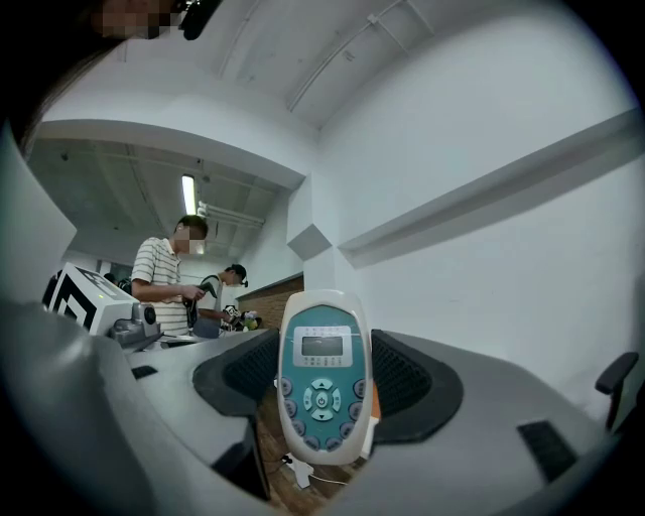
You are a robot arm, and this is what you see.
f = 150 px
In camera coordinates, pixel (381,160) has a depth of 828 millimeters.
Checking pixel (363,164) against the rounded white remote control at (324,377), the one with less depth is the rounded white remote control at (324,377).
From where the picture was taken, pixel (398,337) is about 75 millimeters away.
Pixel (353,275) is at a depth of 1057 millimeters.
